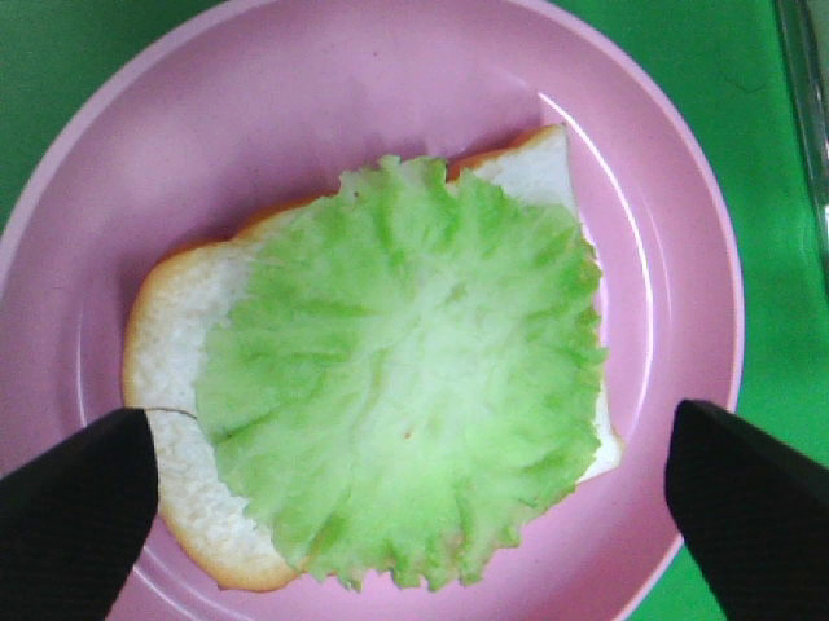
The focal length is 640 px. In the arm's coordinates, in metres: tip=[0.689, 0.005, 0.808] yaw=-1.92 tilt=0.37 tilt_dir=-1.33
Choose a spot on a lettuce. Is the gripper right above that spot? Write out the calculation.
Lettuce: at (402, 401)
Going straight down, the gripper lands at: (348, 371)
Error right in the image ≈ 0.014 m
Error up in the image ≈ -0.010 m
Image right, in the arm's axes = (cos(yaw), sin(yaw)) = (cos(-1.92), sin(-1.92)) = (-0.342, -0.940)
Image up, in the arm's axes = (-sin(yaw), cos(yaw)) = (0.940, -0.342)
Move = error right · image right + error up · image up = 0.014 · (-0.342, -0.940) + (-0.010) · (0.940, -0.342) = (-0.014, -0.010) m
New position = tip + move = (0.689, 0.005) + (-0.014, -0.010) = (0.675, -0.005) m
Length of the move = √((-0.014)² + (-0.010)²) = 0.017 m
Lined up (within 0.02 m)? 0.017 < 0.02, so yes
